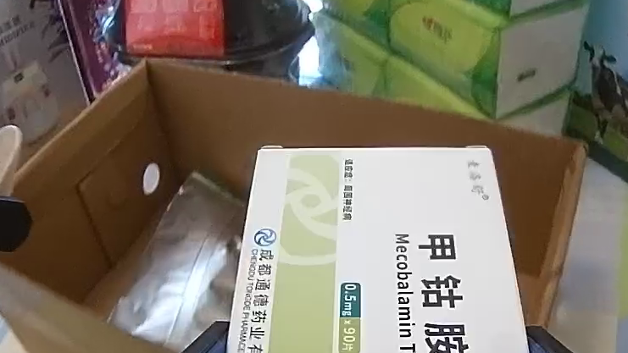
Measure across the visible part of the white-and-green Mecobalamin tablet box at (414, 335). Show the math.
Actual size ≈ 6.2 cm
Edge pixels: (229, 333), (525, 337)
Apparent size = √((525 - 229)² + (337 - 333)²) = 296 px
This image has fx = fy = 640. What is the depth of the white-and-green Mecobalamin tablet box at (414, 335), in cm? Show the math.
Depth = focal length × actual size / apparent size = 640 × 6.2 / 296 = 13.4 cm
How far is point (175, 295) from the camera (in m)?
0.389
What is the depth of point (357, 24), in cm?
55.7
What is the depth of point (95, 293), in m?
0.447
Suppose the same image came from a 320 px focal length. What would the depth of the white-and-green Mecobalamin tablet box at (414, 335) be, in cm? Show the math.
Depth = focal length × actual size / apparent size = 320 × 6.2 / 296 = 6.7 cm
